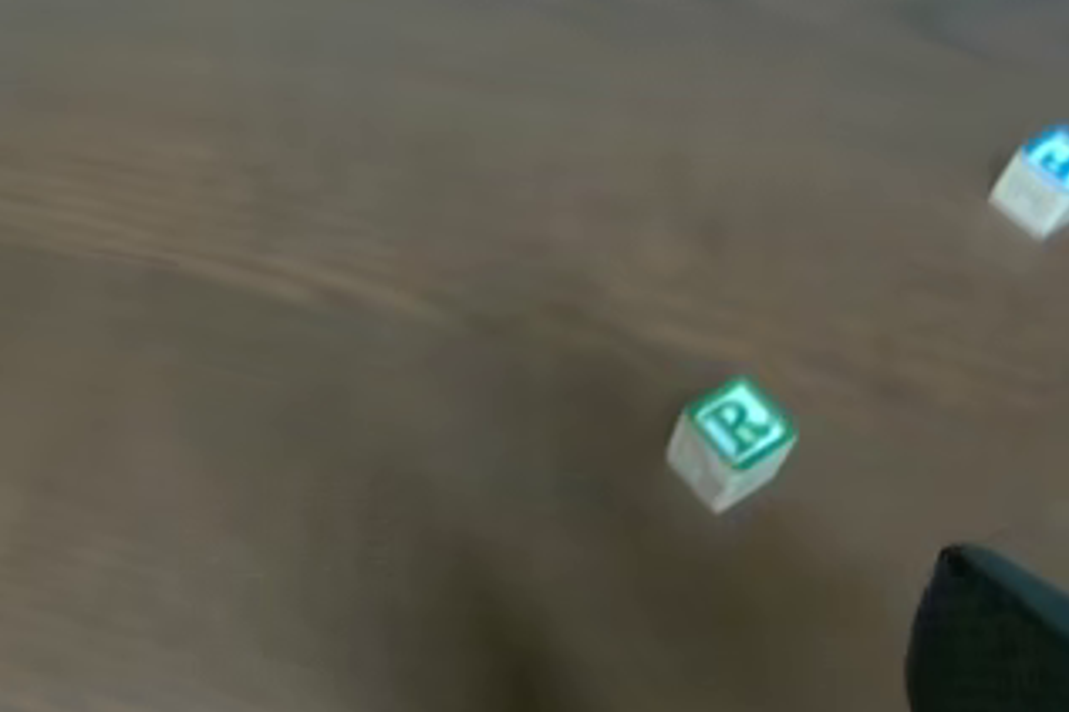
check: width of the cube at (736, 433) < 2 cm?
Answer:
Nope
